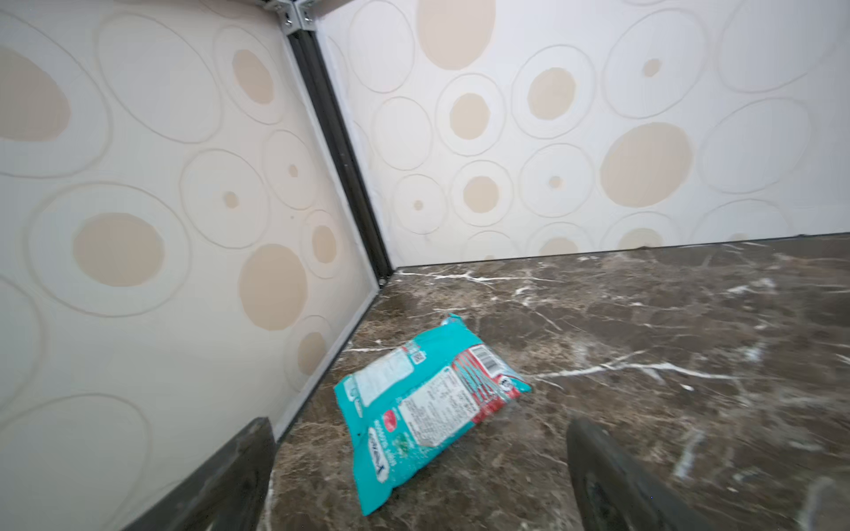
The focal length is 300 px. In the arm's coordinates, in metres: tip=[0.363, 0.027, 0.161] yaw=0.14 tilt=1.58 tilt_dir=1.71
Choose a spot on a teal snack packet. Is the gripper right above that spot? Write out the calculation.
Teal snack packet: at (423, 395)
Spot straight below the gripper: below the picture
Gap right in the picture ≈ -0.031 m
Gap up in the picture ≈ 0.133 m
Picture right, in the arm's axes = (cos(yaw), sin(yaw)) = (cos(0.14), sin(0.14)) = (0.990, 0.140)
Picture up, in the arm's axes = (-sin(yaw), cos(yaw)) = (-0.140, 0.990)
Move = gap right × picture right + gap up × picture up = -0.031 × (0.990, 0.140) + 0.133 × (-0.140, 0.990) = (-0.049, 0.127) m
Goal = tip + move = (0.363, 0.027) + (-0.049, 0.127) = (0.314, 0.154) m
Distance to move = √((-0.049)² + 0.127²) = 0.136 m
Lined up (within 0.02 m)? 0.136 ≥ 0.02, so no
